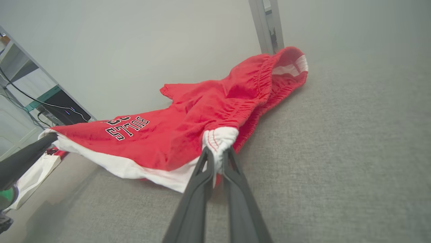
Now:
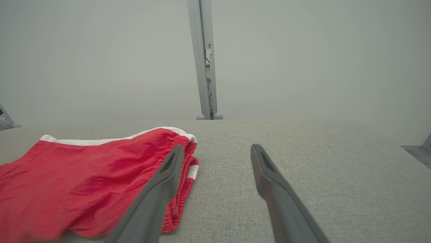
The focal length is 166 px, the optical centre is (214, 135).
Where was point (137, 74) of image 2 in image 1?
[185, 43]
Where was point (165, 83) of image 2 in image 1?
[217, 44]
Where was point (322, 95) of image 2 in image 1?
out of view
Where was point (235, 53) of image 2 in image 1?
out of view
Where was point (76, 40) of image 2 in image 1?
[120, 26]
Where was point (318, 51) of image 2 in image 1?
out of view
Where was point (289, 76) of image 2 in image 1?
out of view
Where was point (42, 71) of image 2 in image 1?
[104, 69]
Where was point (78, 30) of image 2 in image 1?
[118, 14]
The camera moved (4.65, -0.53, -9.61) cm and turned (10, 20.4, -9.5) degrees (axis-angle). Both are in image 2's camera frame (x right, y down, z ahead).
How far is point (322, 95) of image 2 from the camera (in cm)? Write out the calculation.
In image 1: out of view, so can't triangulate
Depth ≈ 62.3 cm
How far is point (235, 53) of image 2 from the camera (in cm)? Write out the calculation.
In image 1: out of view, so can't triangulate
Depth ≈ 57.7 cm
